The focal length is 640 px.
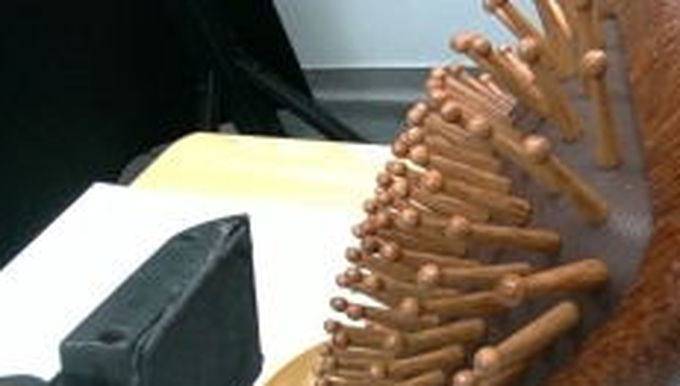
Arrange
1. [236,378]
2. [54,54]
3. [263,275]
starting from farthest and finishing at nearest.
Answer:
[54,54], [263,275], [236,378]

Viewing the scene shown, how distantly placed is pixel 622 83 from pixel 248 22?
1.465 metres

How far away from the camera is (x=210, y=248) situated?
0.300 ft

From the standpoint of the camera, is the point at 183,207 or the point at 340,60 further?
the point at 340,60

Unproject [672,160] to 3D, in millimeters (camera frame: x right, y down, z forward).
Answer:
(37, -4, 67)

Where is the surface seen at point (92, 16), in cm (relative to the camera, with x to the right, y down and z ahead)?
(-50.8, -36.8, 142.6)

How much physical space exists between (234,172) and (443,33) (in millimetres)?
1104

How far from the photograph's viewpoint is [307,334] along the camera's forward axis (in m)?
0.347

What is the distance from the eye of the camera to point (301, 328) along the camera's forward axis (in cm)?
35.2

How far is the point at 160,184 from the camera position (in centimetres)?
56.6

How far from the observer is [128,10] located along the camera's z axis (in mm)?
1467

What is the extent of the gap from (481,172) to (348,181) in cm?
39.7

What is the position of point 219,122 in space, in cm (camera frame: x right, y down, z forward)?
(-27.7, -16.5, 156.5)

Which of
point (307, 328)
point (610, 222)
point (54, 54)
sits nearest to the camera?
point (610, 222)

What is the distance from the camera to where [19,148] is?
1.384m

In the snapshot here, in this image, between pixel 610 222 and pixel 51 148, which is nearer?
pixel 610 222

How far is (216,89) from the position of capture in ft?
5.042

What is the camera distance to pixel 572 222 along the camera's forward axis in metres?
0.063

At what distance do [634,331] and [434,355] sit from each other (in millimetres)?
26

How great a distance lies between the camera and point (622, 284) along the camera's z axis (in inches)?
2.68

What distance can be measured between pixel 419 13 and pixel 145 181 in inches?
42.85

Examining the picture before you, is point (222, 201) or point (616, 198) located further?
point (222, 201)

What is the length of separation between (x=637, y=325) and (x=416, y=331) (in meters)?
0.029
